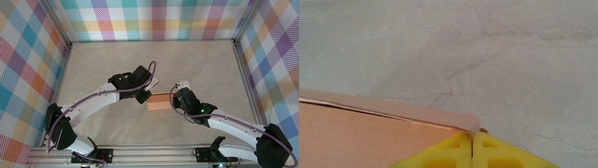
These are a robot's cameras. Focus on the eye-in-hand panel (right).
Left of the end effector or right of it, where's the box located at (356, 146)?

That's left.

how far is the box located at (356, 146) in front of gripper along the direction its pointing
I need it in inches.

0.4 in in the pointing direction.

